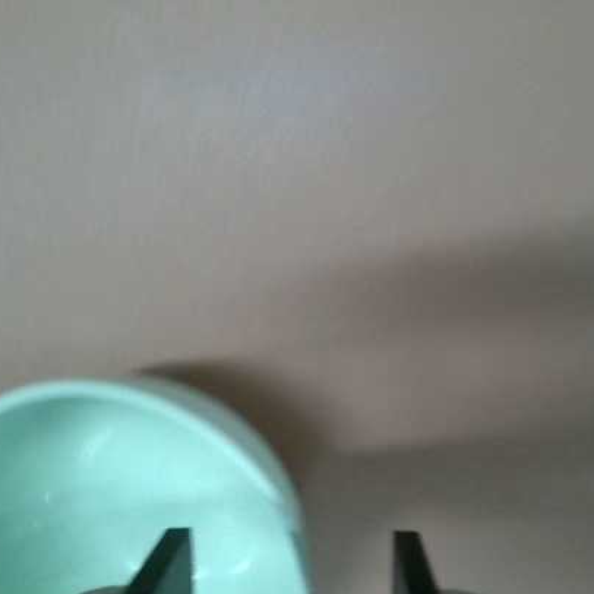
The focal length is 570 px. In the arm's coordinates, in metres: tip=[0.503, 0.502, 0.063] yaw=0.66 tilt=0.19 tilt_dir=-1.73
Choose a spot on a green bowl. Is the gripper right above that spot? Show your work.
Green bowl: pixel (57, 483)
Where the gripper would land: (301, 542)
Offset right in the picture: about -0.110 m
Offset up in the picture: about -0.010 m, after correcting for the viewing angle (in raw pixels, the point is above the landing spot)
Picture right, in the arm's axes = (cos(yaw), sin(yaw)) = (cos(0.66), sin(0.66)) = (0.790, 0.613)
Picture up, in the arm's axes = (-sin(yaw), cos(yaw)) = (-0.613, 0.790)
Move = offset right * picture right + offset up * picture up = -0.110 * (0.790, 0.613) + (-0.010) * (-0.613, 0.790) = (-0.081, -0.075) m
Goal = tip + move = (0.503, 0.502) + (-0.081, -0.075) = (0.422, 0.427) m
Distance to move = sqrt((-0.081)^2 + (-0.075)^2) = 0.110 m
Lined up (within 0.02 m)? 0.110 >= 0.02, so no
